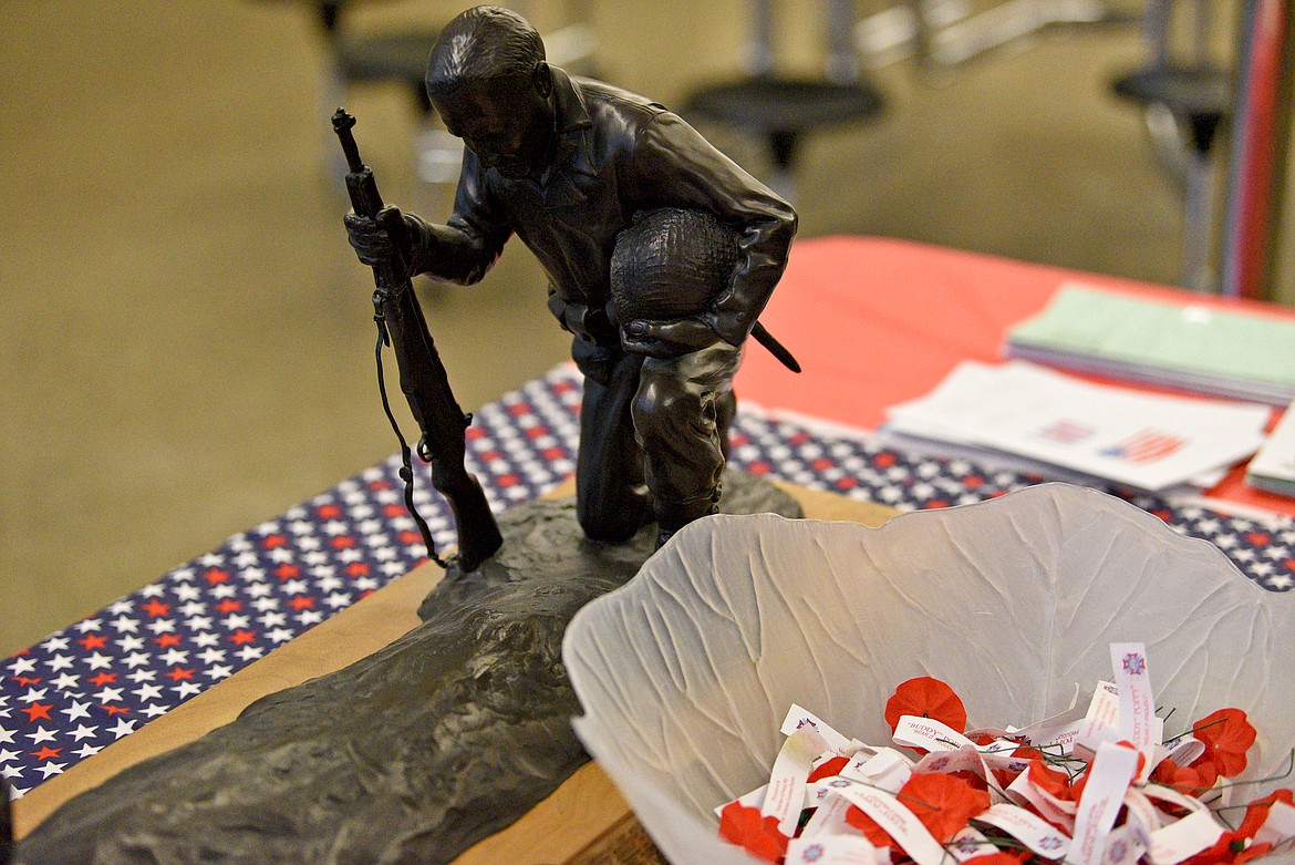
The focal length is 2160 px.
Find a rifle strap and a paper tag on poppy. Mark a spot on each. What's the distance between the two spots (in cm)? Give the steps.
Rifle strap: pixel (396, 429), depth: about 116.9 cm
Paper tag on poppy: pixel (1135, 696), depth: about 108.0 cm
Offset across the image: about 40.3 cm
Depth offset = 116.9 - 108.0 = 8.9 cm
Straight-line distance = sqrt(offset across the image^2 + depth offset^2) = sqrt(40.3^2 + 8.9^2) = 41.3 cm
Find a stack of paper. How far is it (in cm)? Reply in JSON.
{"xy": [1083, 426], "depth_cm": 158.8}
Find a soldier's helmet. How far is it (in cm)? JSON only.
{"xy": [671, 265], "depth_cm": 112.7}
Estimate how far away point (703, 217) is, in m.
1.139
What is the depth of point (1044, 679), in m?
1.162
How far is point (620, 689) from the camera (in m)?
1.052
